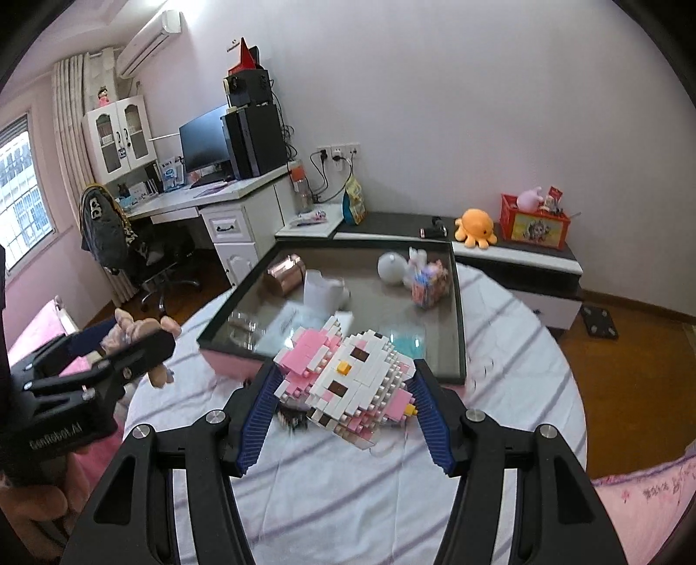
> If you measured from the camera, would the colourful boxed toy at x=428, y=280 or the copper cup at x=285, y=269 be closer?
the colourful boxed toy
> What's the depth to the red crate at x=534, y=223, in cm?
roughly 92.7 cm
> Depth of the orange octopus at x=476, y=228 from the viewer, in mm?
roughly 988 mm
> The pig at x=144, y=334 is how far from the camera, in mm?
roughly 116 mm
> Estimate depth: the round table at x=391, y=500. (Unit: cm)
roughly 17.0 cm
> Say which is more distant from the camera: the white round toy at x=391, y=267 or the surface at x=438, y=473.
the white round toy at x=391, y=267
